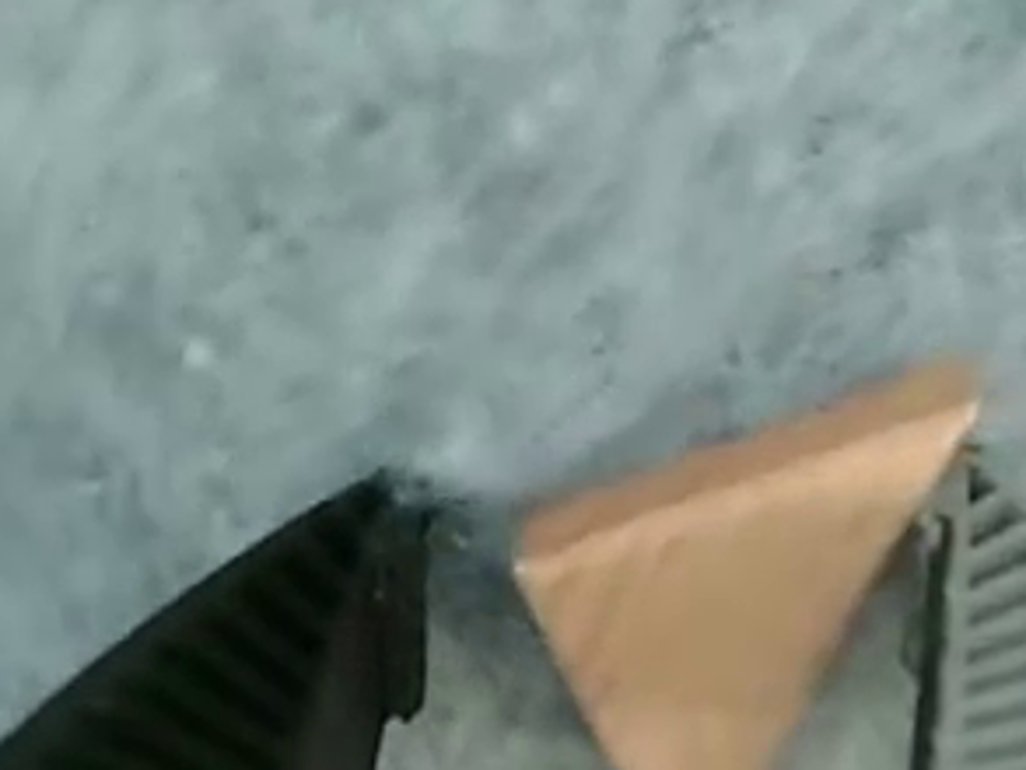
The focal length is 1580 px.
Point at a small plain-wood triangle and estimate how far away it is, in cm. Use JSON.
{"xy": [737, 593], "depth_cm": 11.0}
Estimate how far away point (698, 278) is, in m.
0.103
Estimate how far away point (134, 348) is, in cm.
10.6
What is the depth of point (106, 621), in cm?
11.6
